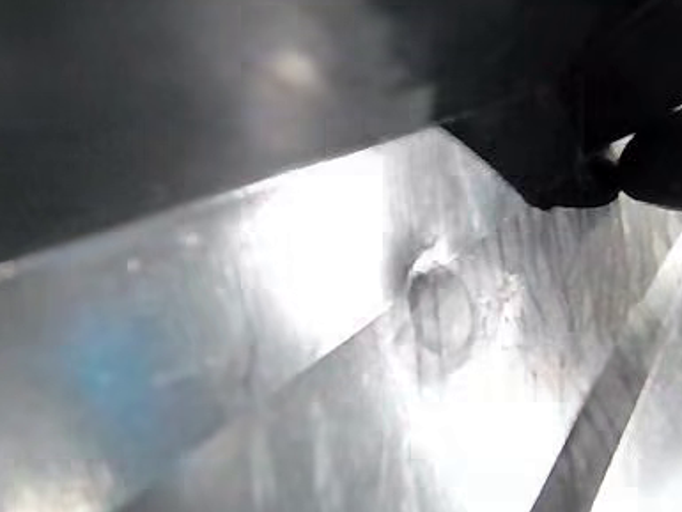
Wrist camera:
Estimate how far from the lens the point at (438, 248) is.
Maybe 8.6cm.
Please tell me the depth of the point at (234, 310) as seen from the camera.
Roughly 7.2cm.
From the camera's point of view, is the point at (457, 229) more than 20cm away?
No
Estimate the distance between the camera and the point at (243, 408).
Somewhere near 6.9cm.
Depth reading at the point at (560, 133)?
Somewhere near 10.4cm.
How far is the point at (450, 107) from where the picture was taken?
8.5cm, roughly.
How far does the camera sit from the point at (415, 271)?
It's 8.4cm away.
